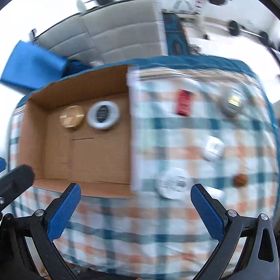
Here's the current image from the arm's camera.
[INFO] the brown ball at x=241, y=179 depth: 25 cm.
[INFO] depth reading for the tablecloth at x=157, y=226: 27 cm.
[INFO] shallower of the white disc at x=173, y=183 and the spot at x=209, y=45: The white disc at x=173, y=183.
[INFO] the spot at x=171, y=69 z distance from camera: 34 cm.
